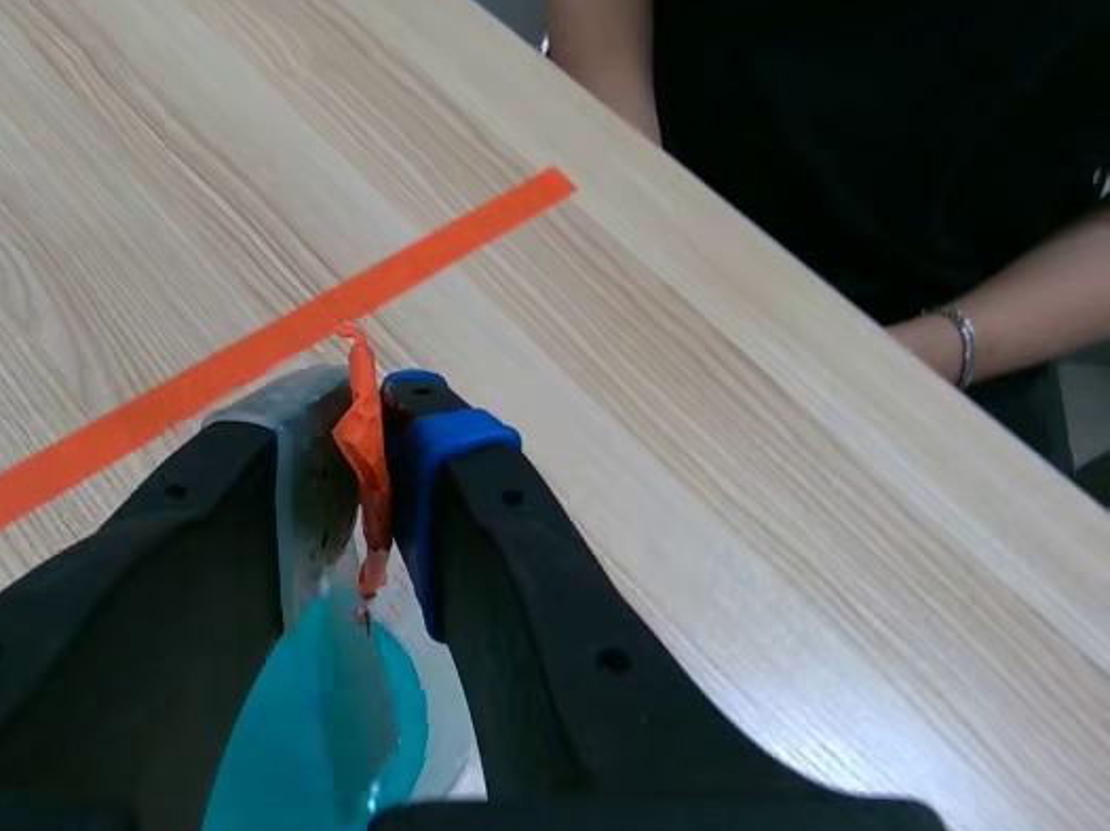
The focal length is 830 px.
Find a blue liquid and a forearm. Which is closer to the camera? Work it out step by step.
Blue liquid: at (277, 827), depth ≈ 23.0 cm
Forearm: at (600, 11), depth ≈ 62.1 cm
Depths: 23.0 < 62.1
Closer to the camera: blue liquid
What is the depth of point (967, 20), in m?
0.495
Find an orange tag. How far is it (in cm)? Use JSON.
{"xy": [357, 433], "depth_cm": 11.2}
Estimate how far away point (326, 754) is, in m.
0.238
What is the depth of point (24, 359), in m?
0.328
